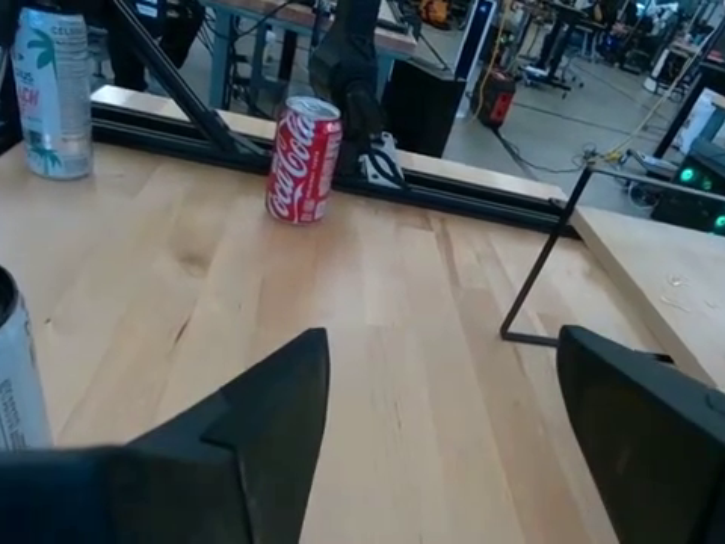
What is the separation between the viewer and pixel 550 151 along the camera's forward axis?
3.318m

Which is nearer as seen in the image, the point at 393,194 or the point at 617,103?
the point at 393,194

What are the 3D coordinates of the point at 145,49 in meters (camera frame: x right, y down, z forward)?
(-0.235, -0.242, 0.547)

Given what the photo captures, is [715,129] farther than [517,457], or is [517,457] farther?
[715,129]

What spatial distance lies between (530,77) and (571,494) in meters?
4.736

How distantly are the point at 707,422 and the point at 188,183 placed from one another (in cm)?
57.9

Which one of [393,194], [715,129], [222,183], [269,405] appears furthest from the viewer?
[715,129]

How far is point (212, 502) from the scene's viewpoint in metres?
0.054

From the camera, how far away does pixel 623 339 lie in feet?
1.683

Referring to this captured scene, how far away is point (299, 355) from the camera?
0.089 metres

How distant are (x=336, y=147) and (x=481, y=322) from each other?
9.13 inches

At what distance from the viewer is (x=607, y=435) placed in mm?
83

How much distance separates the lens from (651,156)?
3.457 m

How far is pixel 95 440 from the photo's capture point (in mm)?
295

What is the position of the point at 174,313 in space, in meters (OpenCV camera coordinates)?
(-0.147, 0.033, 0.395)

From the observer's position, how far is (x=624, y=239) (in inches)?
13.74

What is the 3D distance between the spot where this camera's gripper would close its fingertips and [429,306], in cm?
37.8

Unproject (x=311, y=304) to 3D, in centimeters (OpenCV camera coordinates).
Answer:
(-4.5, 2.9, 44.4)

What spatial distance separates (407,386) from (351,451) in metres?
0.079

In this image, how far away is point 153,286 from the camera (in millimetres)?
417

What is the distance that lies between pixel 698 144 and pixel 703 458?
3.732 metres

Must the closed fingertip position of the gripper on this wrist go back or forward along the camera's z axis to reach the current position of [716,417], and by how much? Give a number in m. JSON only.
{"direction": "back", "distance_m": 0.044}

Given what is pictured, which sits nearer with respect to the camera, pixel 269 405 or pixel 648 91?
pixel 269 405

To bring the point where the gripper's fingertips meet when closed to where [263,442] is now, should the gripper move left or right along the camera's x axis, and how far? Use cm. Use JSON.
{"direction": "left", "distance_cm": 3.1}

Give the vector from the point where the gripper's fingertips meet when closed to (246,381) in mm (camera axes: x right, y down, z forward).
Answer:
(-36, -1, -29)

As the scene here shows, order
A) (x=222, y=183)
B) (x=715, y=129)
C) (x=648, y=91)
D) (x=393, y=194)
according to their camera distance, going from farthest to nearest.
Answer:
(x=648, y=91), (x=715, y=129), (x=393, y=194), (x=222, y=183)

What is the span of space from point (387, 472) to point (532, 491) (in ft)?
0.340
